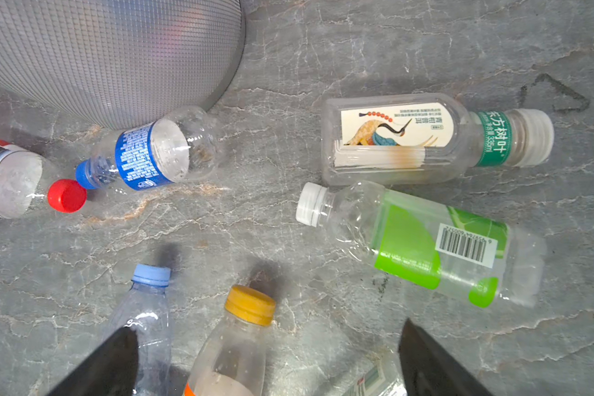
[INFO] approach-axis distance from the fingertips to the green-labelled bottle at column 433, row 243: 98 mm
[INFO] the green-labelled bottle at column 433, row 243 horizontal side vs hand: right
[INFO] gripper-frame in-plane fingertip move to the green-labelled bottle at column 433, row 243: right 111 mm; down 45 mm
